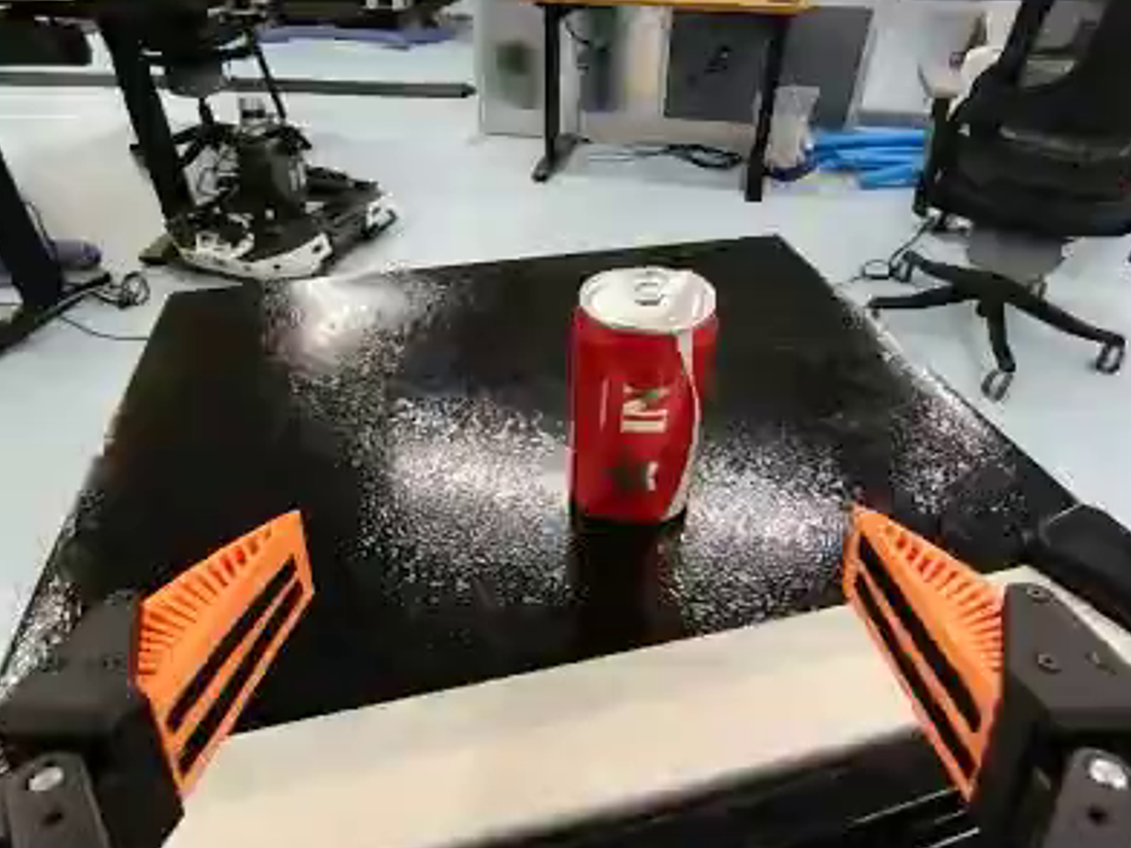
What's the end-to-end length of the red can at (641,350)? (Unit: centimetres) Just the number.

11.1

Planning a pinch grasp on the red can at (641,350): how wide is it? (Unit: centimetres) Just the number.

5.2

How far away from the viewer does the red can at (641,350) sit? (Unit: centimetres) Just the number.

25.8

